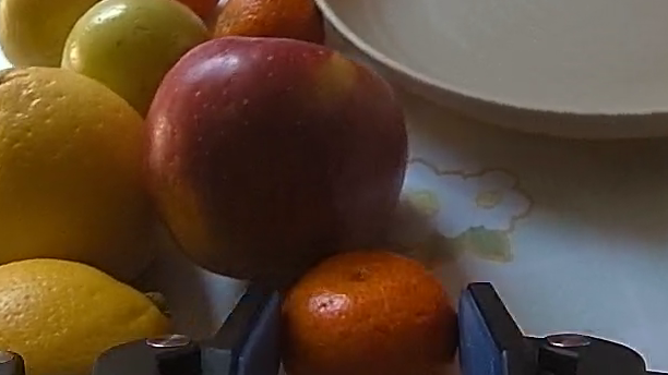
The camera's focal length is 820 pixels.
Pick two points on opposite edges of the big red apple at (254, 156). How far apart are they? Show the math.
Real span ≈ 6.1 cm
Edges: (145, 133), (401, 188)
Span in the image = √((401 − 145)² + (188 − 133)²) = 262 px
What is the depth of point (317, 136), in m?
0.176
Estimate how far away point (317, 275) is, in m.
0.144
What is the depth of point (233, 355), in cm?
10.2
